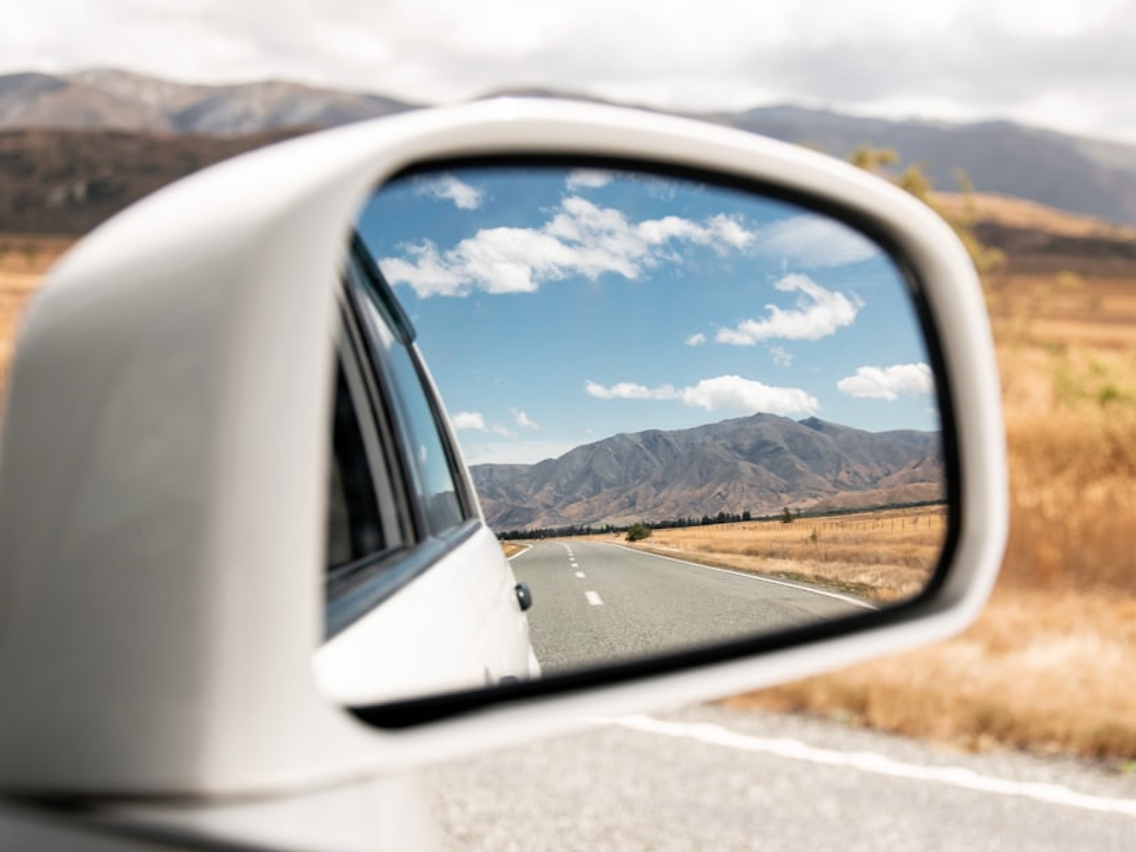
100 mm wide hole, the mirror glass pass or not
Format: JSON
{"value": false}
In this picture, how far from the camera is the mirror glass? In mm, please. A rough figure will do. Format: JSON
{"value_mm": 496}
